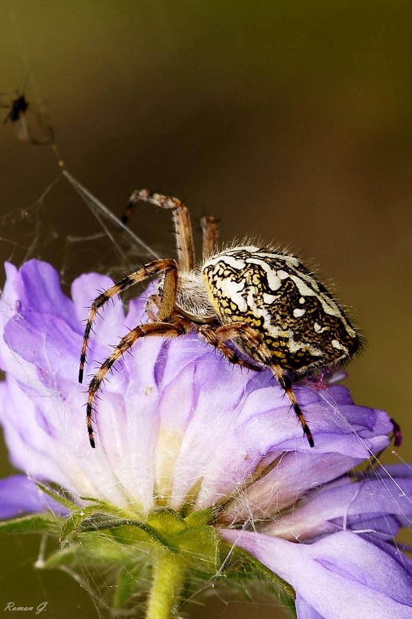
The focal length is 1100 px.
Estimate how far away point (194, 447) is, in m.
0.061
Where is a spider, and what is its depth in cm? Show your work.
Position in the image: (234, 308)
Edges: (115, 283), (358, 338)
Size in the image = √((358 - 115)² + (338 - 283)²) = 249 px
Physical size ≈ 1.5 cm
Distance = focal length · physical size / size in the image = 1100 · 1.5 / 249 = 6.6 cm
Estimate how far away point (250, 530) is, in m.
0.062
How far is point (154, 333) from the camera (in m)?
0.064
